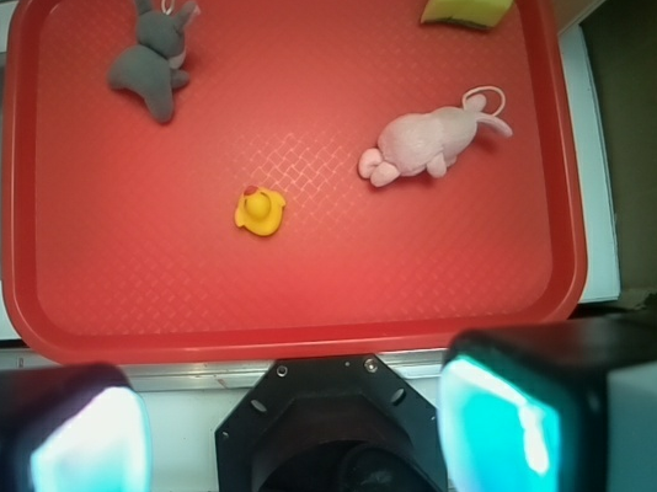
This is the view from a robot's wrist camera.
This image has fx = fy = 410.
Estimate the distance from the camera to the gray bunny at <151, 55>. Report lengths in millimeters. 253 millimetres
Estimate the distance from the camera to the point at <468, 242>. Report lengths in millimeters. 297 millimetres
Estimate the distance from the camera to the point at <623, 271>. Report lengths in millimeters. 328 millimetres
